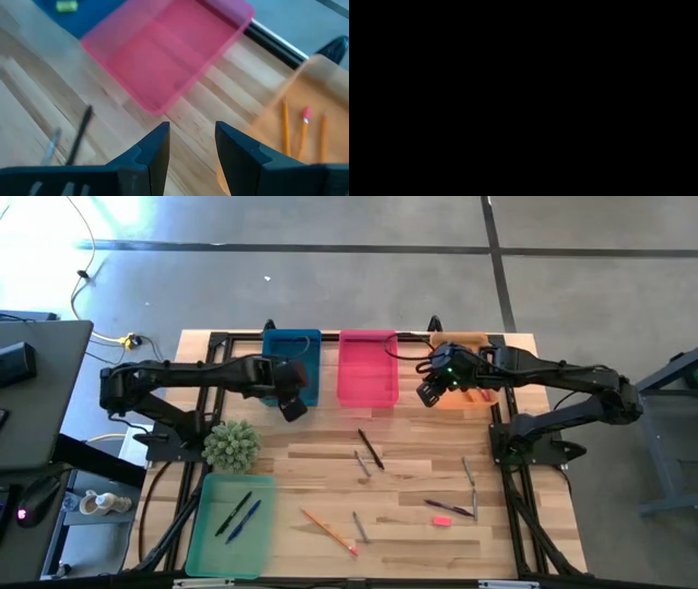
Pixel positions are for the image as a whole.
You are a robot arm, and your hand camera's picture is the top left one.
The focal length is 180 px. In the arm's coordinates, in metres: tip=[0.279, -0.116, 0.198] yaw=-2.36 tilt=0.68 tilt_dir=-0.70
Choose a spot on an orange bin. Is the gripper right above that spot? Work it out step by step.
Orange bin: at (289, 142)
Spot straight below the gripper: (193, 146)
Gap right in the image ≈ 0.165 m
Gap up in the image ≈ 0.006 m
Image right, in the arm's axes = (cos(yaw), sin(yaw)) = (cos(-2.36), sin(-2.36)) = (-0.710, -0.704)
Image up, in the arm's axes = (-sin(yaw), cos(yaw)) = (0.704, -0.710)
Move = gap right · image right + gap up · image up = 0.165 · (-0.710, -0.704) + 0.006 · (0.704, -0.710) = (-0.113, -0.120) m
Goal = tip + move = (0.279, -0.116) + (-0.113, -0.120) = (0.166, -0.236) m
Length of the move = √((-0.113)² + (-0.120)²) = 0.165 m
Lined up (within 0.02 m)? 0.165 ≥ 0.02, so no
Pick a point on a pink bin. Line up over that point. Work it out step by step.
Pink bin: at (164, 60)
Spot straight below the gripper: (193, 146)
Gap right in the image ≈ -0.053 m
Gap up in the image ≈ 0.165 m
Image right, in the arm's axes = (cos(yaw), sin(yaw)) = (cos(-2.36), sin(-2.36)) = (-0.710, -0.704)
Image up, in the arm's axes = (-sin(yaw), cos(yaw)) = (0.704, -0.710)
Move = gap right · image right + gap up · image up = -0.053 · (-0.710, -0.704) + 0.165 · (0.704, -0.710) = (0.154, -0.080) m
Goal = tip + move = (0.279, -0.116) + (0.154, -0.080) = (0.433, -0.196) m
Length of the move = √(0.154² + (-0.080)²) = 0.174 m
Already lined up (within 0.02 m)? 0.174 ≥ 0.02, so no
